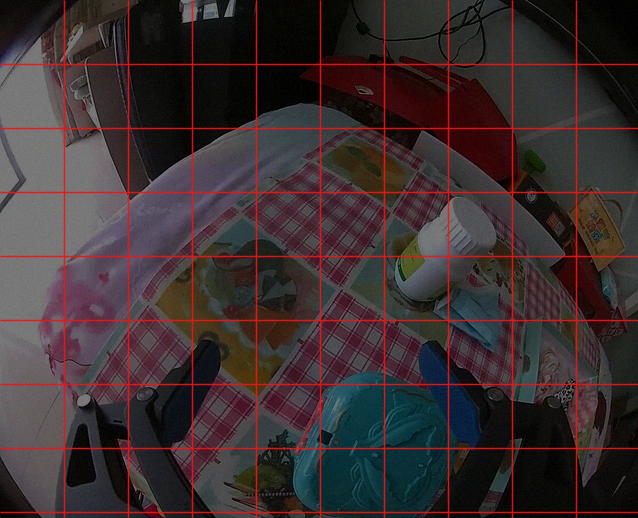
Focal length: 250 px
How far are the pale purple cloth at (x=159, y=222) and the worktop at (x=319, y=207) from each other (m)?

~0.173 m.

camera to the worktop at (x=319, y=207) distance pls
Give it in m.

~0.259 m.

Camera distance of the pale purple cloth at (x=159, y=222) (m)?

~0.211 m.

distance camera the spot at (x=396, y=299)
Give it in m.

~0.231 m.

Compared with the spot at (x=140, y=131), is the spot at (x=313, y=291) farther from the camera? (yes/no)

No.

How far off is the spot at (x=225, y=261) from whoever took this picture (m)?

~0.206 m.

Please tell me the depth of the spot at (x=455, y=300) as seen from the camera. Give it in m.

~0.218 m.

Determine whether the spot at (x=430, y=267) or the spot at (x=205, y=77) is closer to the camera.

The spot at (x=430, y=267).

